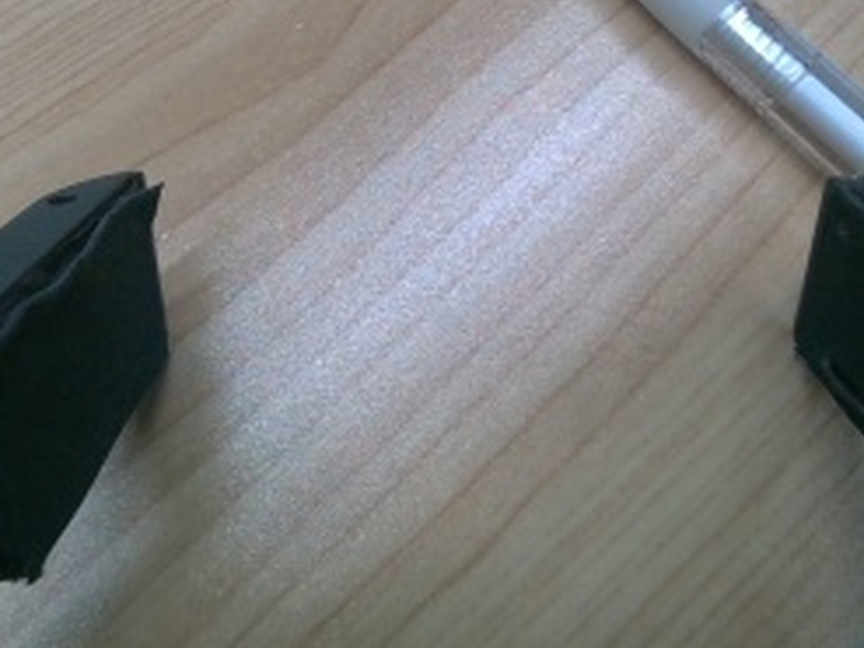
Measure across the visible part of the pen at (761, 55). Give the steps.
True span ≈ 1.1 cm
Edges: (733, 89), (785, 28)
Apparent span = sqrt((785 - 733)^2 + (89 - 28)^2) = 80 px
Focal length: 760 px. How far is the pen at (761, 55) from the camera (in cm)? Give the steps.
Depth = focal length * true span / apparent span = 760 * 1.1 / 80 = 10.5 cm
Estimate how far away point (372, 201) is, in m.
0.109
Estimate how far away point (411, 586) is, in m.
0.089
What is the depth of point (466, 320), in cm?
10.2
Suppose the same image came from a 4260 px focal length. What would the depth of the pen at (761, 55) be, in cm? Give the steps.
Depth = focal length * true span / apparent span = 4260 * 1.1 / 80 = 58.6 cm
